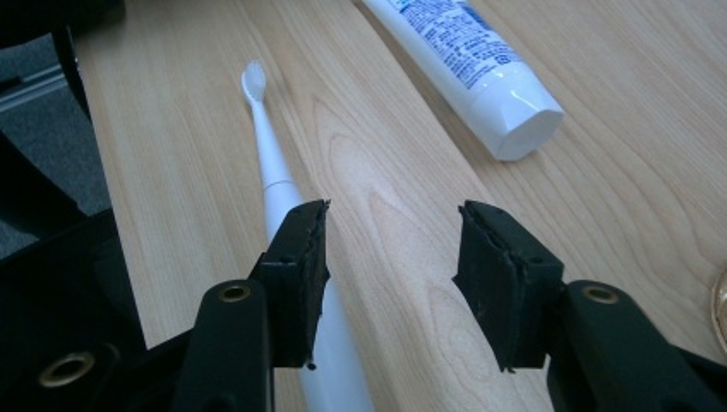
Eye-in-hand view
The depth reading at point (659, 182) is 18.7 centimetres.
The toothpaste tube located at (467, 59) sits 18.3 centimetres from the camera.
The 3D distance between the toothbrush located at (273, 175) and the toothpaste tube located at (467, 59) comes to 11.1 centimetres.
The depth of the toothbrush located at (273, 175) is 18.4 centimetres.
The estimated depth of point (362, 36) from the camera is 23.9 centimetres.
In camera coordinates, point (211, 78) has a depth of 23.3 centimetres.
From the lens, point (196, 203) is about 19.9 centimetres away.
